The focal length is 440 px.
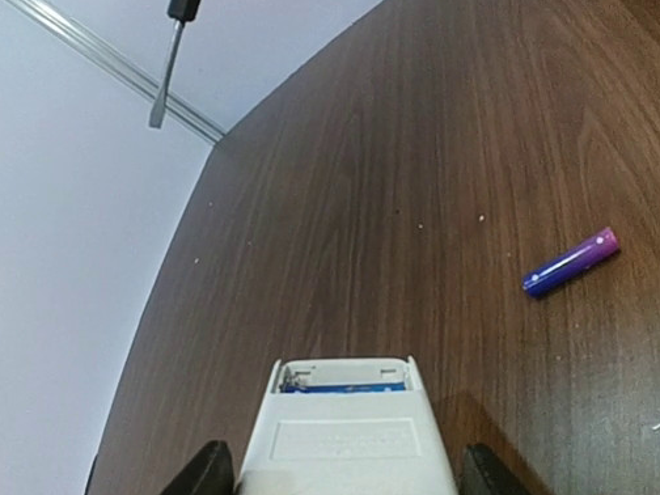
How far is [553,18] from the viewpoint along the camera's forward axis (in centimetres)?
24.7

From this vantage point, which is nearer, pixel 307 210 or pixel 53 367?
pixel 307 210

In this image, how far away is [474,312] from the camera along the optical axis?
0.629 ft

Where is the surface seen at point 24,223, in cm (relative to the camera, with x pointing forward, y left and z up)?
(55.2, 45.9, 3.4)

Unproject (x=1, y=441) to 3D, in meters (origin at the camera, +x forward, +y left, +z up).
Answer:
(0.431, 0.432, -0.257)

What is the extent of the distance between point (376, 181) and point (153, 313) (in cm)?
40.1

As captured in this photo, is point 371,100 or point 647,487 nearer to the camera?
point 647,487

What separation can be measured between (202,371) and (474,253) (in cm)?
26.7

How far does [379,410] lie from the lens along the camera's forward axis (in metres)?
0.122

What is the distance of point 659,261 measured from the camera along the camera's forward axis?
0.134 meters

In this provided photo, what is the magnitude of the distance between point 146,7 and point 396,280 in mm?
694

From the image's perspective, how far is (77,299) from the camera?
22.67 inches

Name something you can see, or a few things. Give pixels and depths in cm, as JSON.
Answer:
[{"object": "white remote control", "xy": [346, 453], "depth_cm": 10.3}]

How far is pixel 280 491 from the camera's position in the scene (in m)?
0.089

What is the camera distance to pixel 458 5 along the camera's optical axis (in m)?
0.360

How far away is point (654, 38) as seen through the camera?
0.573 ft

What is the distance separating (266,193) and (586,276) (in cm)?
36.1

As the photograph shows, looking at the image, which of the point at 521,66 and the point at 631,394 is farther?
the point at 521,66
